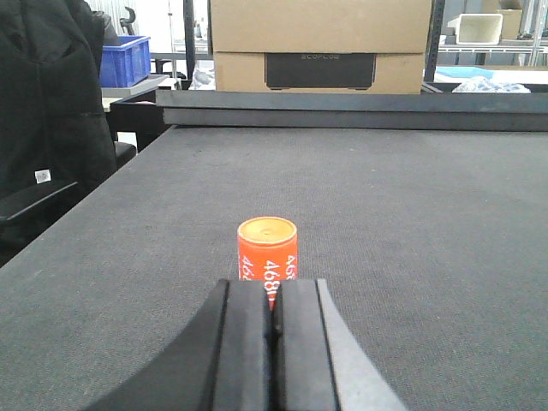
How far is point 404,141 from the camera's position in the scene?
843mm

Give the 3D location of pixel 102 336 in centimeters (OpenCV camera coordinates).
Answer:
(-12.6, 11.6, 33.0)

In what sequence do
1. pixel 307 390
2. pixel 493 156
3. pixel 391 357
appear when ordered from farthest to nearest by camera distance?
pixel 493 156, pixel 391 357, pixel 307 390

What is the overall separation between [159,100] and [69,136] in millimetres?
247

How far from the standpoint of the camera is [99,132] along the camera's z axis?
105.4 centimetres

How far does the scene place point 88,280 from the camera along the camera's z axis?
402 millimetres

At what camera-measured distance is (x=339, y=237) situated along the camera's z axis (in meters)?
0.479

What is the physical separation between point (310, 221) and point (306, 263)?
0.097 metres

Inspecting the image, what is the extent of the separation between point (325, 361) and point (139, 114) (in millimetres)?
1319

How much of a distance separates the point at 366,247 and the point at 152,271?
0.225 metres

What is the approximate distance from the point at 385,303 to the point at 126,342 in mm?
216

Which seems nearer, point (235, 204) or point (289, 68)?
point (235, 204)

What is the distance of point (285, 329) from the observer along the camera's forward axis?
3.43 inches

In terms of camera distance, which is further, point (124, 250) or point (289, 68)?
point (289, 68)

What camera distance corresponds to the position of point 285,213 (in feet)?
1.766

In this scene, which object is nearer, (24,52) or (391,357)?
(391,357)

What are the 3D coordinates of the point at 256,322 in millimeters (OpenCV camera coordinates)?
(-2, 28, 88)

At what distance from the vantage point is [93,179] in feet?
3.449

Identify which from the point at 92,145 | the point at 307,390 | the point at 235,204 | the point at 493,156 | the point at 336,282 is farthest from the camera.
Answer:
the point at 92,145

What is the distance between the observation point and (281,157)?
0.754 metres

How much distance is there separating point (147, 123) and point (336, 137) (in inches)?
26.86

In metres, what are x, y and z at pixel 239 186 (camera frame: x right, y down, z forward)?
(-0.038, -0.001, 0.625)

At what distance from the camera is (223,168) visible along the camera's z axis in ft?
2.299
